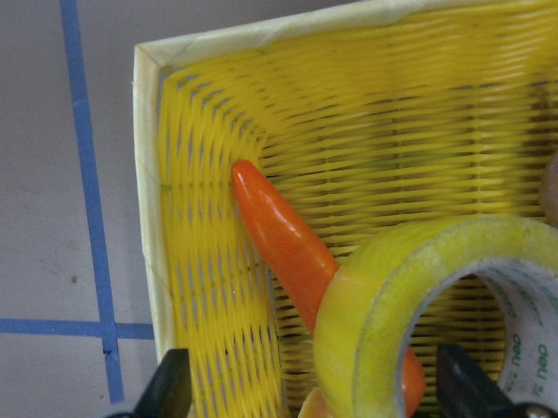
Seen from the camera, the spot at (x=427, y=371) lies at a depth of 207 mm.
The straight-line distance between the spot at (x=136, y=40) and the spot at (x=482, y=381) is 220 mm.
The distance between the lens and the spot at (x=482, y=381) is 117 mm.
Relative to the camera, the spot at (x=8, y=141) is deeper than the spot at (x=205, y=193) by 56 mm.
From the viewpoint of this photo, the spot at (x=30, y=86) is 231 mm away.
